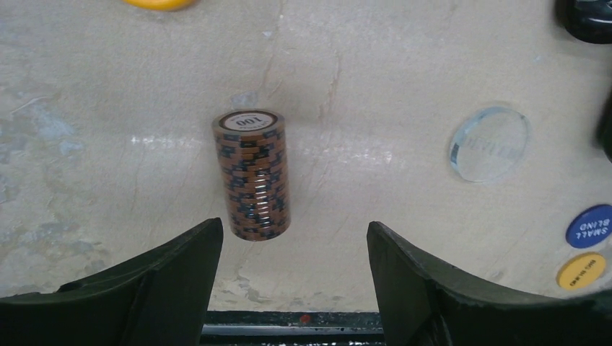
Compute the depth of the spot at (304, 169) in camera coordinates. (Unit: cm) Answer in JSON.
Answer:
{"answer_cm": 21.4}
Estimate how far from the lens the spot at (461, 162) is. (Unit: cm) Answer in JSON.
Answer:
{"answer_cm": 22.5}
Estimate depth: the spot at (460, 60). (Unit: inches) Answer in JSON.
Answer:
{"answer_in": 7.7}
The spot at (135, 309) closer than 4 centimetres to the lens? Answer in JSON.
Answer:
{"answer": false}
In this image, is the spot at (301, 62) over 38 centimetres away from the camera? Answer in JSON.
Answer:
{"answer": false}
